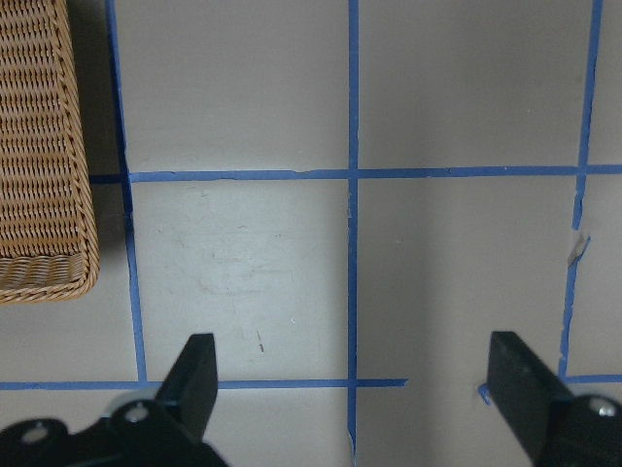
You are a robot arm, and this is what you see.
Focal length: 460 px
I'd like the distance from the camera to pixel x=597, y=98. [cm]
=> 45.9
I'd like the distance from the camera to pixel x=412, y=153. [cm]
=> 47.0
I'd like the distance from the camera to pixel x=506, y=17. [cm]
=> 44.5
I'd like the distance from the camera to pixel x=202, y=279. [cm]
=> 49.5
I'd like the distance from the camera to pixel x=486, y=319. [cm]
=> 50.3
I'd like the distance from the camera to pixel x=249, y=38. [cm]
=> 44.9
